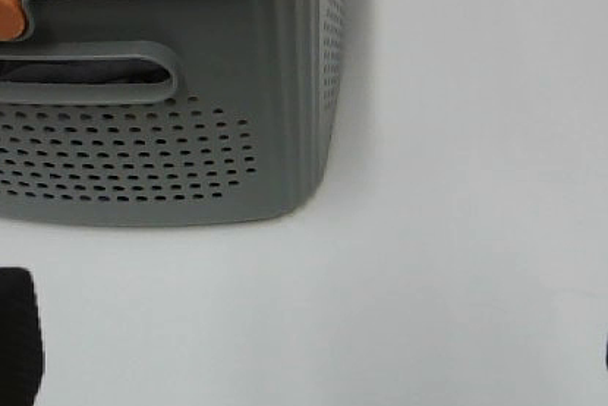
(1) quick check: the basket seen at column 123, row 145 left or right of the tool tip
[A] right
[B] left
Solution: [B] left
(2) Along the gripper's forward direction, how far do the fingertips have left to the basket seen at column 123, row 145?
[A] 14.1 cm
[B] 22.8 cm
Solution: [B] 22.8 cm
